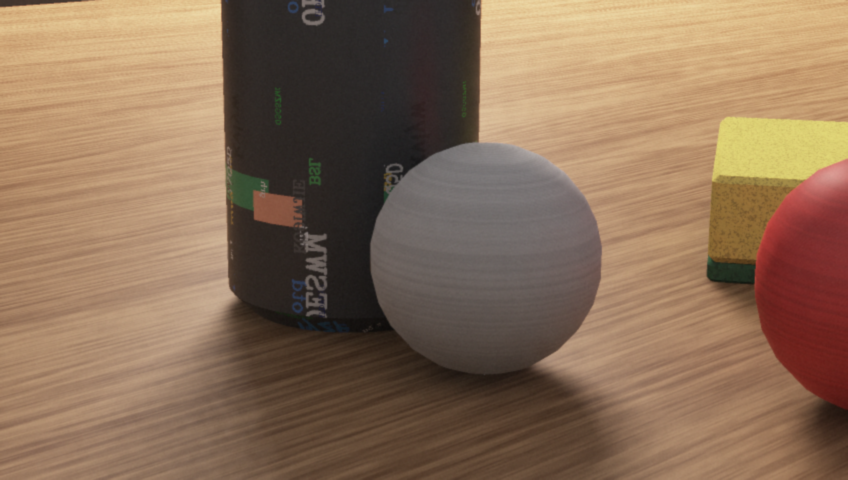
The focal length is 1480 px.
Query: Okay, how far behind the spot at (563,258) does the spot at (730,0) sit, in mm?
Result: 928 millimetres
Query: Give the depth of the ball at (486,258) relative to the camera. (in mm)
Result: 334 millimetres
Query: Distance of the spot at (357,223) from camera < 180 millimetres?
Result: no
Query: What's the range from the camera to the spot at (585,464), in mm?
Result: 312 millimetres
